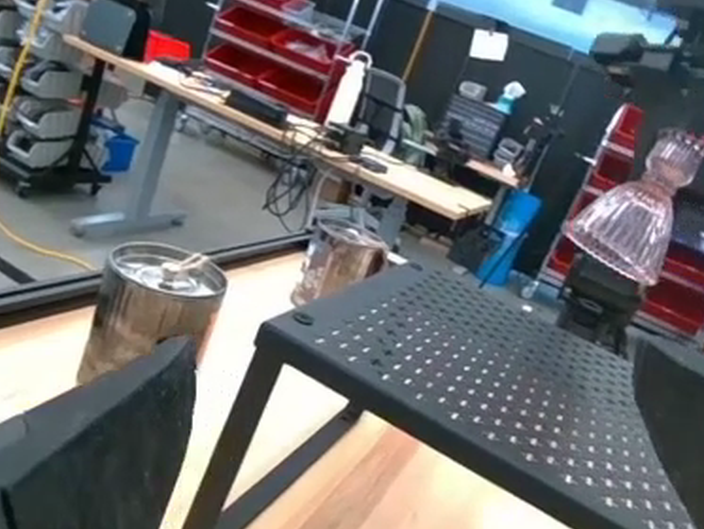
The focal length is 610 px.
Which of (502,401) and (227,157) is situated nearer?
(502,401)

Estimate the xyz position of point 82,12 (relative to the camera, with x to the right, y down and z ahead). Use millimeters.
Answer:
(-1241, -1158, 2821)

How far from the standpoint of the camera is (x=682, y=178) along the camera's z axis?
38.5 centimetres

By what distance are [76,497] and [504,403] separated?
221 mm

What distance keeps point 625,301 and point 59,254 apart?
2.571m

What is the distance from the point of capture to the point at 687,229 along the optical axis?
5332 mm

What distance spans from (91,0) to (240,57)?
127.3cm

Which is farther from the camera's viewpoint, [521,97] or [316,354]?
[521,97]

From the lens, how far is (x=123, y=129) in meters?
3.520

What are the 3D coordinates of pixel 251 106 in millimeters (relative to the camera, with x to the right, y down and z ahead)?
(-440, -693, 2700)

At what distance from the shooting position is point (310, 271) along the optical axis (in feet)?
2.121

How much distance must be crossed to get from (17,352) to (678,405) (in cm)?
40.3

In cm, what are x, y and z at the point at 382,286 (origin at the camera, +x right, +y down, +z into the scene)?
(1.7, 1.2, 35.3)

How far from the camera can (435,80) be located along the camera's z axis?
15.618ft

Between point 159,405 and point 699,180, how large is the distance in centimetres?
39.5

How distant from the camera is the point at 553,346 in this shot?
36.0cm

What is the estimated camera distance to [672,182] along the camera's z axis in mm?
386

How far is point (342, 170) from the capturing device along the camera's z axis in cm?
246.6

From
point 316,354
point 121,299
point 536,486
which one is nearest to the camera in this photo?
point 536,486

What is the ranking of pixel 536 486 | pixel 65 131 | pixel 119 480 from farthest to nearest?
pixel 65 131 → pixel 536 486 → pixel 119 480

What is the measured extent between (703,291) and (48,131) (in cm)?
506.1

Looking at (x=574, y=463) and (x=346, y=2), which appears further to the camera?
(x=346, y=2)

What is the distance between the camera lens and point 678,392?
9.3 cm
